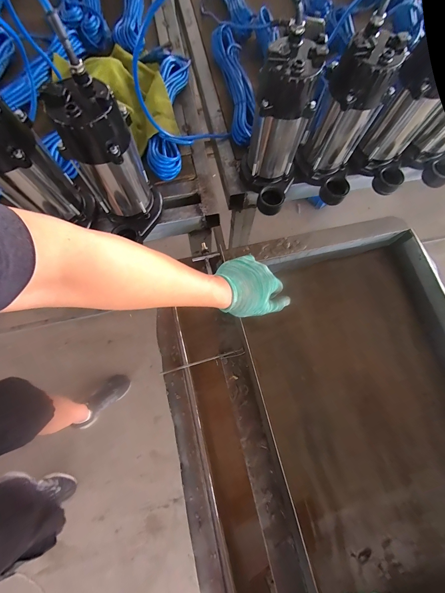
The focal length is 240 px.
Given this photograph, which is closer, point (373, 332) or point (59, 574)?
point (373, 332)

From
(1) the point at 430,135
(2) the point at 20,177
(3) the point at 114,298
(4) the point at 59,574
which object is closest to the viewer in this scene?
(3) the point at 114,298

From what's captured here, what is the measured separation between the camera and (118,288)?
252mm

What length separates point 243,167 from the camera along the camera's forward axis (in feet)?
1.811

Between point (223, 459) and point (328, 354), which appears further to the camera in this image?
point (328, 354)

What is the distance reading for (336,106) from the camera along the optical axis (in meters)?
0.436

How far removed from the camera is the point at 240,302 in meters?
0.399

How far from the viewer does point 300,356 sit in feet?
1.937

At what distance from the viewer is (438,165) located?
0.558 m

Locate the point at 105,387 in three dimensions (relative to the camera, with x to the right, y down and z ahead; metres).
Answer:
(-0.555, 0.432, 1.155)

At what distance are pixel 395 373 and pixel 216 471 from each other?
1.399 ft

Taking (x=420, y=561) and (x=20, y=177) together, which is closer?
(x=20, y=177)

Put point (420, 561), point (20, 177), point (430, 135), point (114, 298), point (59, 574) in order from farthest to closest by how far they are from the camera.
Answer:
point (59, 574), point (430, 135), point (420, 561), point (20, 177), point (114, 298)

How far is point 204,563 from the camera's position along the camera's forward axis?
1.196ft

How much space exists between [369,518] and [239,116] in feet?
2.899

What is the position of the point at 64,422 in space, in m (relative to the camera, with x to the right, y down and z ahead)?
(-0.560, 0.447, 0.868)

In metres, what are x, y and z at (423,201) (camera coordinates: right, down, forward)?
(1.313, -0.624, 1.600)

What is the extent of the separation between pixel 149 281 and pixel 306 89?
370mm

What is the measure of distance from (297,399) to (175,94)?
0.805 metres

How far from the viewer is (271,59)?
35.6 centimetres

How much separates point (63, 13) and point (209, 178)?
0.673 meters

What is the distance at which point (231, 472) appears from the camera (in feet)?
1.648

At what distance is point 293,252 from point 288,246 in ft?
0.058
